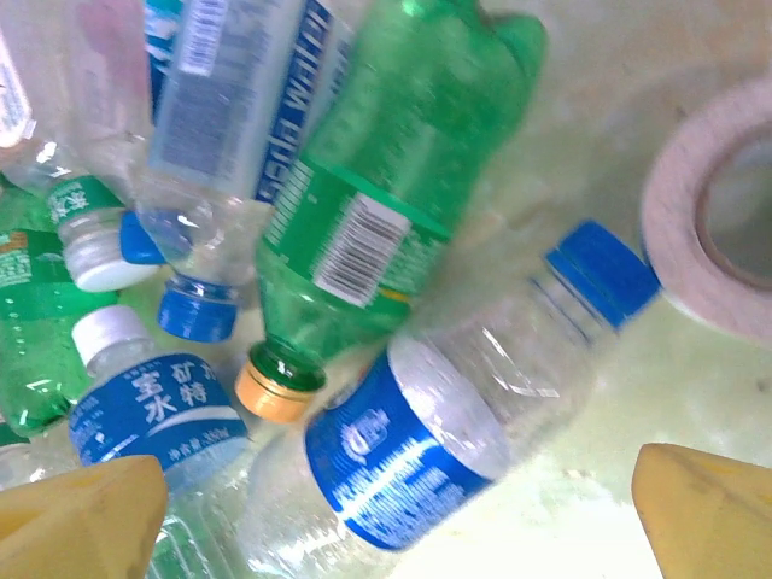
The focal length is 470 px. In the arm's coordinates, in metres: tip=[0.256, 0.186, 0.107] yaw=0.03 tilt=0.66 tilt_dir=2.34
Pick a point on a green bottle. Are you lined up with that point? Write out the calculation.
Green bottle: pixel (44, 380)
Going straight down, the gripper lands at: (465, 427)
Error right in the picture ~ -0.212 m
Error up in the picture ~ 0.003 m
Picture right, in the arm's axes = (cos(yaw), sin(yaw)) = (cos(0.03), sin(0.03)) = (1.000, 0.030)
Picture up, in the arm's axes = (-sin(yaw), cos(yaw)) = (-0.030, 1.000)
Move = error right * picture right + error up * picture up = -0.212 * (1.000, 0.030) + 0.003 * (-0.030, 1.000) = (-0.212, -0.003) m
New position = tip + move = (0.256, 0.186) + (-0.212, -0.003) = (0.044, 0.183) m
Length of the move = sqrt((-0.212)**2 + (-0.003)**2) = 0.212 m
Lined up (within 0.02 m)? 0.212 >= 0.02, so no
